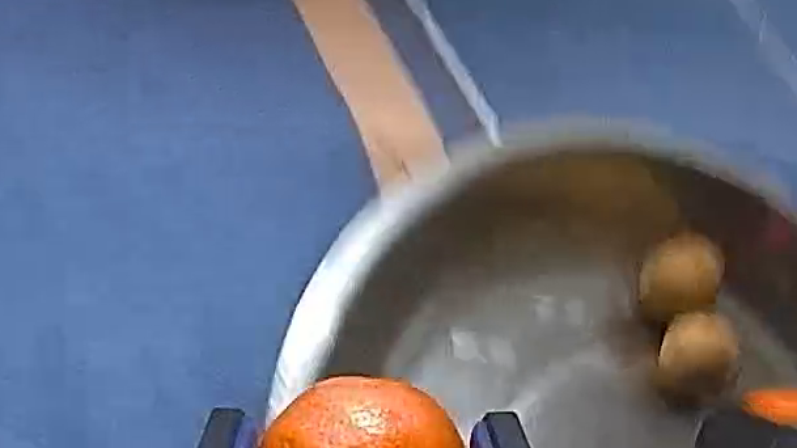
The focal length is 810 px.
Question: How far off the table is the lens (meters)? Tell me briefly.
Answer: It's 0.185 m up.

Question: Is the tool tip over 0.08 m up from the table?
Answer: no

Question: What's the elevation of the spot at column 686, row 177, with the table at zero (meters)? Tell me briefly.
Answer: Its height is 0.026 m.

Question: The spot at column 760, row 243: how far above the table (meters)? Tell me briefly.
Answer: Its height is 0.019 m.

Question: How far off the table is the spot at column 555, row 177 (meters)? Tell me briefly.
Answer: Its height is 0.023 m.

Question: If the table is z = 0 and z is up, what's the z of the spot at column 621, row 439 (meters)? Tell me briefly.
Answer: It's 0.000 m up.

